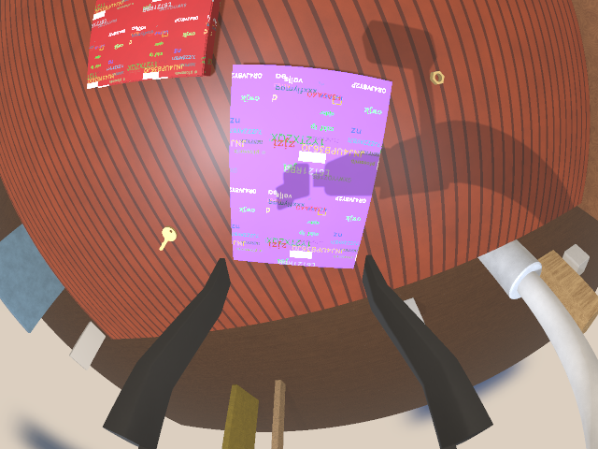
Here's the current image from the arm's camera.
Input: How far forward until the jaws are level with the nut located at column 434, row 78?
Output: 10.2 centimetres
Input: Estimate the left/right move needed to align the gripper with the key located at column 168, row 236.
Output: 15.9 centimetres left
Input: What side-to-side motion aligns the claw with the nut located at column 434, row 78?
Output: 13.4 centimetres right
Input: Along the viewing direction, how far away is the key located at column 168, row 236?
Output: 27.4 centimetres
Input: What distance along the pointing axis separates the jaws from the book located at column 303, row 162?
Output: 9.4 centimetres
